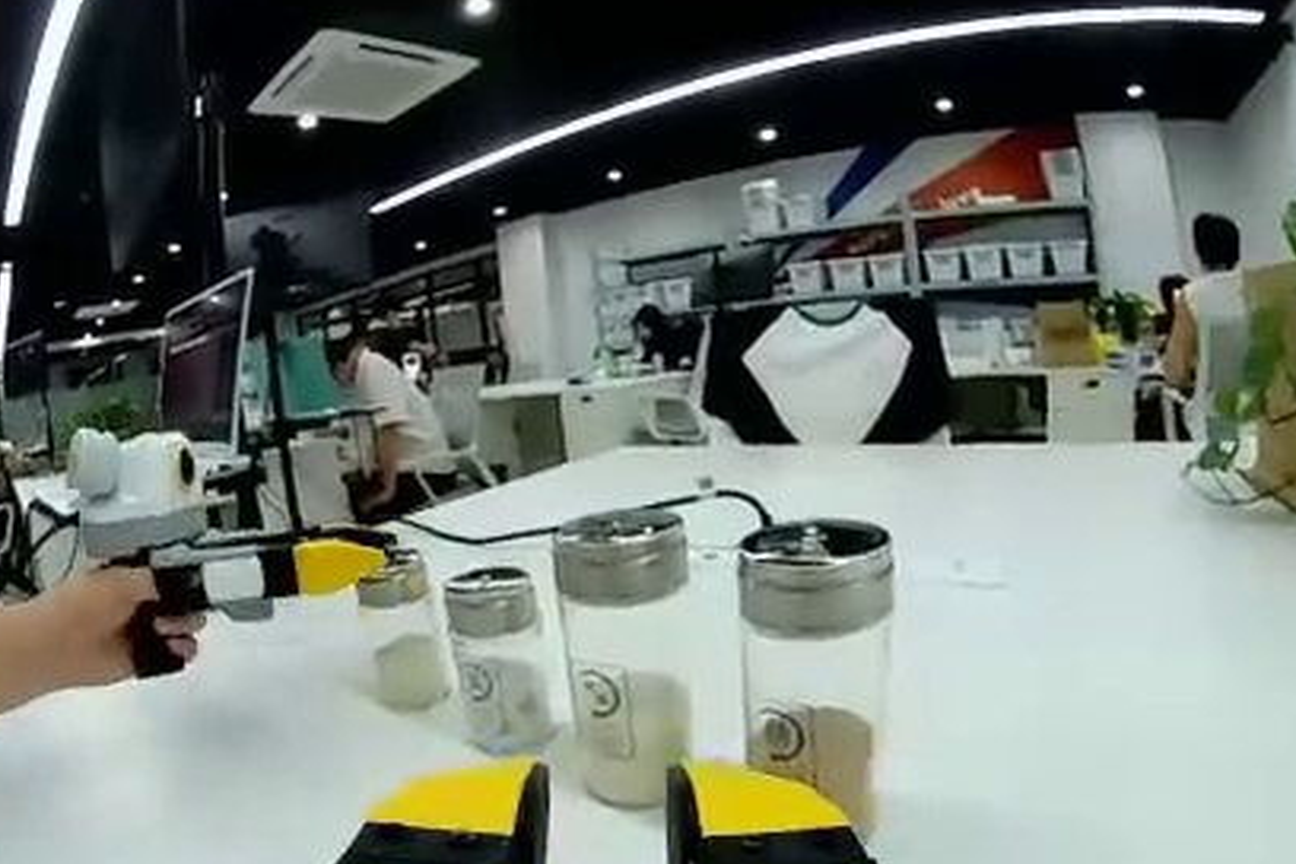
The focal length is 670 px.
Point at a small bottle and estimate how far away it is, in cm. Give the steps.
Pixel: (624, 560)
Edges: (571, 659), (685, 656)
Size in pixels = sqrt((685 - 571)^2 + (659 - 656)^2) = 114 px
Actual size: about 4.5 cm
Distance from the camera = focal length * actual size / size in pixels = 670 * 4.5 / 114 = 26.4 cm
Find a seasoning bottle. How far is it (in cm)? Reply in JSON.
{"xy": [814, 576], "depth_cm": 19.4}
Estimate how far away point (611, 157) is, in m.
5.46
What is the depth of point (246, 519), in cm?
91.4
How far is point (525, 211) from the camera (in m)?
5.93
